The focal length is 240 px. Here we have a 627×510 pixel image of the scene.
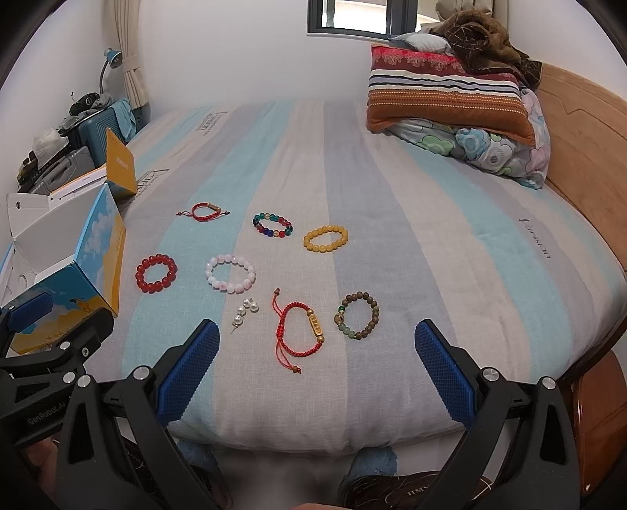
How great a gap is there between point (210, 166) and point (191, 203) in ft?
0.645

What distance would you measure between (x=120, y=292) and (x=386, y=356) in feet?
1.297

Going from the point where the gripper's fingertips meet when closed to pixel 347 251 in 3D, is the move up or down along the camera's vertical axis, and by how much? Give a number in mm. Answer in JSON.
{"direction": "up", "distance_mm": 42}

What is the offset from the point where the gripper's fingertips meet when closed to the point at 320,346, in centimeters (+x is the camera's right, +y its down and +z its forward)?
(-0.1, 6.5, 12.5)

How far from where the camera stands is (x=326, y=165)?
0.593 m

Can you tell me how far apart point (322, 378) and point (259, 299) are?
0.410 ft

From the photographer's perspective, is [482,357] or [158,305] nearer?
[482,357]

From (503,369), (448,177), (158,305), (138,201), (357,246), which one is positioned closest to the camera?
(503,369)

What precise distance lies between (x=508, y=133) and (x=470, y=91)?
7.75 inches

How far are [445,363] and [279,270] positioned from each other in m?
0.273

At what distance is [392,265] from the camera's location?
34.3 cm

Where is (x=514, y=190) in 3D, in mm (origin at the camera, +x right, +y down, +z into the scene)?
(650, -217, 591)

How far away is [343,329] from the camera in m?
0.268

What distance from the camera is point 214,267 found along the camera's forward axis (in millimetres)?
327

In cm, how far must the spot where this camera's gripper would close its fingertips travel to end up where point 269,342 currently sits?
15.1

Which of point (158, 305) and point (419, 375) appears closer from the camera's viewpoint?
point (419, 375)

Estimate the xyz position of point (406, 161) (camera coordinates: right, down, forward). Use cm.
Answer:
(26.6, -28.8, 66.6)

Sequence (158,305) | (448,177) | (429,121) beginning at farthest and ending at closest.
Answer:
(429,121) > (448,177) > (158,305)

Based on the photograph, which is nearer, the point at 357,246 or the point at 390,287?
the point at 390,287

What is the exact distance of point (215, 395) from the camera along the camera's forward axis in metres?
0.207

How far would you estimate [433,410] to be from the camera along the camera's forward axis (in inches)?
7.94

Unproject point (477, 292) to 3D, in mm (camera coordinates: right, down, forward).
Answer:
(238, 56, 307)

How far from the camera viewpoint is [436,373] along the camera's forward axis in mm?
84

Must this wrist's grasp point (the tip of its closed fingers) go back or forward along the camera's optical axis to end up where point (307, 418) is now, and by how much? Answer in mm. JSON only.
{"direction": "forward", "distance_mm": 72}

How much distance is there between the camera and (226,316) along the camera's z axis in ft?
0.899

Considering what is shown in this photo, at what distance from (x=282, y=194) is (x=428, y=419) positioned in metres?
0.451

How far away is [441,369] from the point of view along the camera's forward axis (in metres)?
0.080
